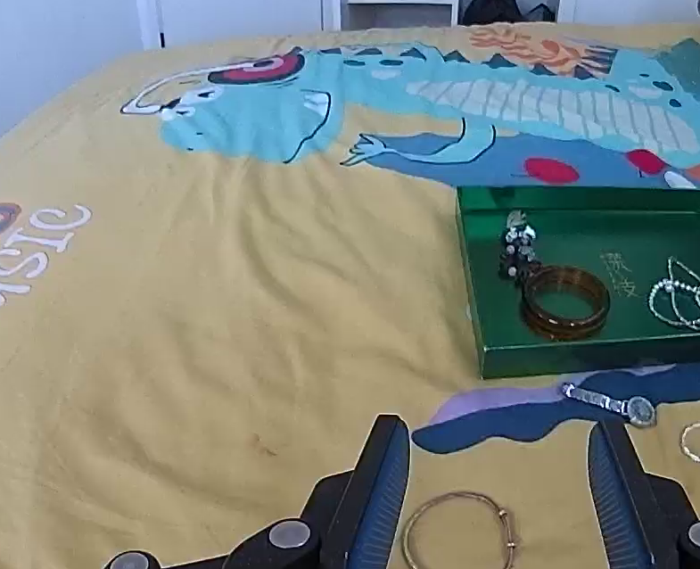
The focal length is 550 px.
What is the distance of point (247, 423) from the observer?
0.39 metres

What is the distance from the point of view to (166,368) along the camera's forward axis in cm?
43.4

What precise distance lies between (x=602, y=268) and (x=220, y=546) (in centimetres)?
40.2

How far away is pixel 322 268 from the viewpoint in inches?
20.07

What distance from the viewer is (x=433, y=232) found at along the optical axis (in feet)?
1.77

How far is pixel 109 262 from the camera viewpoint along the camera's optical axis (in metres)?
0.56

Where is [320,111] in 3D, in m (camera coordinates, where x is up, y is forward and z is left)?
(0.257, 0.801, 0.052)

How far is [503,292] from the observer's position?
46.7 cm

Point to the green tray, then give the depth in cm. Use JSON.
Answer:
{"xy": [628, 350], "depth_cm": 37.3}

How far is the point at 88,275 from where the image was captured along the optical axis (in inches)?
21.33

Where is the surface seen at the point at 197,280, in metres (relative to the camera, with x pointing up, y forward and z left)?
(0.004, 0.517, 0.148)

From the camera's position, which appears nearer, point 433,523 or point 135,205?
point 433,523

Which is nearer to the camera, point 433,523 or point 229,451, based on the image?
point 433,523

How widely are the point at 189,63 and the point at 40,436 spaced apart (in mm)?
968

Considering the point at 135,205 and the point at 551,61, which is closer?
the point at 135,205

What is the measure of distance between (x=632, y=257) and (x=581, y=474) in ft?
0.83

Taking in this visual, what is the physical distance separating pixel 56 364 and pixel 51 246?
212 mm

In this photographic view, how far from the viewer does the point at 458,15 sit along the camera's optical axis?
1642mm
